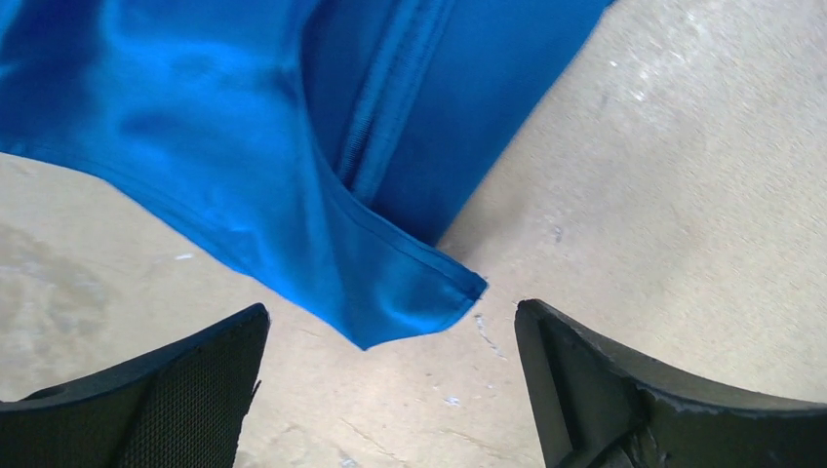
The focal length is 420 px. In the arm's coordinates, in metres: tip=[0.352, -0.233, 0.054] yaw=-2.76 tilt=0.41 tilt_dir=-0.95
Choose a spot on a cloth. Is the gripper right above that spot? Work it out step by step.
Cloth: at (299, 122)
Going straight down, the gripper lands at: (400, 297)
Offset right in the picture ≈ -0.040 m
Offset up in the picture ≈ 0.058 m
Picture right, in the arm's axes = (cos(yaw), sin(yaw)) = (cos(-2.76), sin(-2.76)) = (-0.928, -0.372)
Picture up, in the arm's axes = (-sin(yaw), cos(yaw)) = (0.372, -0.928)
Move = offset right × picture right + offset up × picture up = -0.040 × (-0.928, -0.372) + 0.058 × (0.372, -0.928) = (0.059, -0.039) m
Goal = tip + move = (0.352, -0.233) + (0.059, -0.039) = (0.411, -0.272) m
Distance to move = √(0.059² + (-0.039)²) = 0.071 m
Lined up (within 0.02 m)? 0.071 ≥ 0.02, so no
